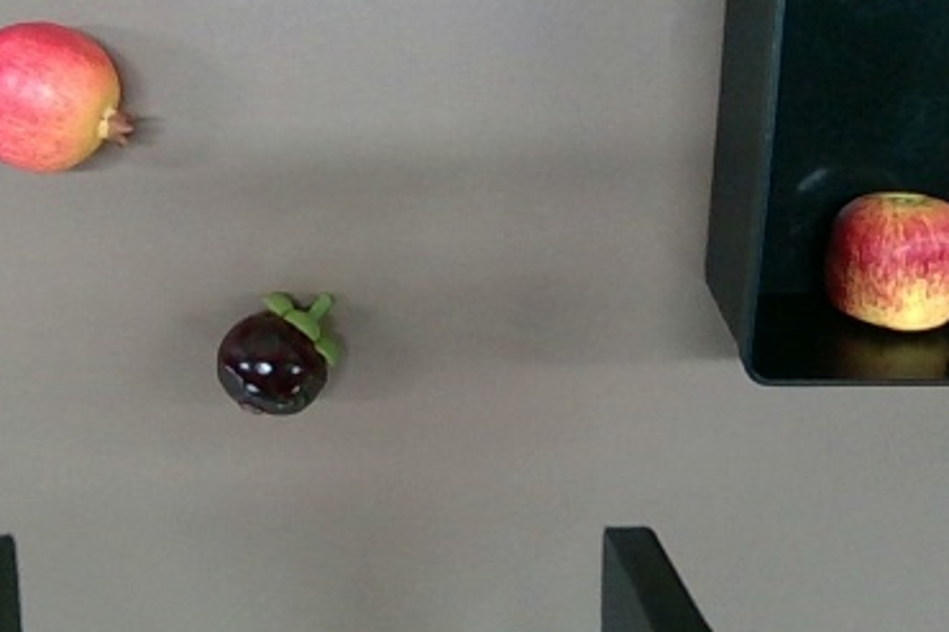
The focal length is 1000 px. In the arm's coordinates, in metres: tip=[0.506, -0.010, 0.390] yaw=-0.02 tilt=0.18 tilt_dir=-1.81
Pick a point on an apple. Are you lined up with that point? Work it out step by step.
Apple: at (901, 244)
Spot straight below the gripper: (386, 108)
Error right in the picture ≈ 0.264 m
Error up in the picture ≈ -0.065 m
Picture right, in the arm's axes = (cos(yaw), sin(yaw)) = (cos(-0.02), sin(-0.02)) = (1.000, -0.020)
Picture up, in the arm's axes = (-sin(yaw), cos(yaw)) = (0.020, 1.000)
Move = error right · picture right + error up · picture up = 0.264 · (1.000, -0.020) + (-0.065) · (0.020, 1.000) = (0.263, -0.070) m
Target = tip + move = (0.506, -0.010) + (0.263, -0.070) = (0.769, -0.080) m
Distance to move = √(0.263² + (-0.070)²) = 0.272 m
Lined up (within 0.02 m)? 0.272 ≥ 0.02, so no
